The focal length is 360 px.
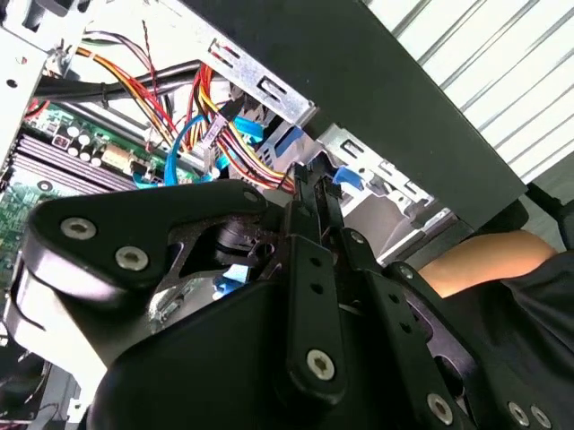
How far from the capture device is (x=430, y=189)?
182mm

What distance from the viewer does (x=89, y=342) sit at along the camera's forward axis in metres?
0.064

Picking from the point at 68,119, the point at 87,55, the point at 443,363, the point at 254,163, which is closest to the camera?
the point at 443,363

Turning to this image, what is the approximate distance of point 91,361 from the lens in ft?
0.212

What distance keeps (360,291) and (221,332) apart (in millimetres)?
46

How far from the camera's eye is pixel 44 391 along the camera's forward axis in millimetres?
340

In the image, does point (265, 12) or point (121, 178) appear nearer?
point (265, 12)

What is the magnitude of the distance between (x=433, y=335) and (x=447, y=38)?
30.3cm

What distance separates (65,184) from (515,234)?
2.238ft

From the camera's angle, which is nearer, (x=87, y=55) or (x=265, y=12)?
(x=265, y=12)

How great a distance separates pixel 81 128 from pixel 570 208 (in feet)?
2.913

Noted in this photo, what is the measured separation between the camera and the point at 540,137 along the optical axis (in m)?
0.411

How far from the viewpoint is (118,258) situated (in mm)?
68

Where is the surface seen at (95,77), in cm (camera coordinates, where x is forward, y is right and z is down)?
(27.2, -14.7, -10.5)

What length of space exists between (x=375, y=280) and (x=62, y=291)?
7.3 centimetres

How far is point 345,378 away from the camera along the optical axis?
64 mm

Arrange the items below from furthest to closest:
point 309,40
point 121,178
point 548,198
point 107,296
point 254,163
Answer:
1. point 548,198
2. point 121,178
3. point 254,163
4. point 309,40
5. point 107,296

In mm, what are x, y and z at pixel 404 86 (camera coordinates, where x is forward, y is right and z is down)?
(140, 47, -50)

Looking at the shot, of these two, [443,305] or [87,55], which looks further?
[87,55]

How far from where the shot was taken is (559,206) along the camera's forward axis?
0.836 meters

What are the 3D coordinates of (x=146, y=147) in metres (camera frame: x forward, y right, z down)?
(0.312, -0.123, -0.058)

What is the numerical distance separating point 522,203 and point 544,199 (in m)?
0.098

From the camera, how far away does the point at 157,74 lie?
0.760ft
